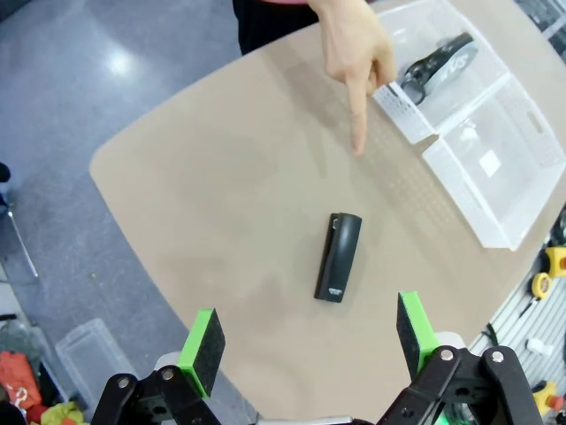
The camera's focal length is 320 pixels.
Which has the lower depth value, the spot at pixel (562, 198) or the spot at pixel (443, 146)? The spot at pixel (443, 146).
From the viewpoint of this shot, is the spot at pixel (67, 304) under 1600 millimetres away? Yep.
Could you tell me how far apart the spot at pixel (525, 401) and the spot at pixel (481, 180) really are in millimeters? Roughly is fine. Write numbers in words. Five hundred twenty-eight millimetres.
